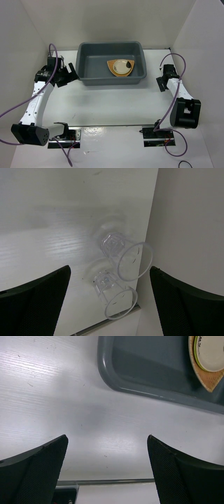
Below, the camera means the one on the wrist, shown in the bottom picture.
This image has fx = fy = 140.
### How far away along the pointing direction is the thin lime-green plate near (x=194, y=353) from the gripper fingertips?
29.2 cm

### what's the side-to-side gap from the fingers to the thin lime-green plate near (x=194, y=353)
right: 22.6 cm

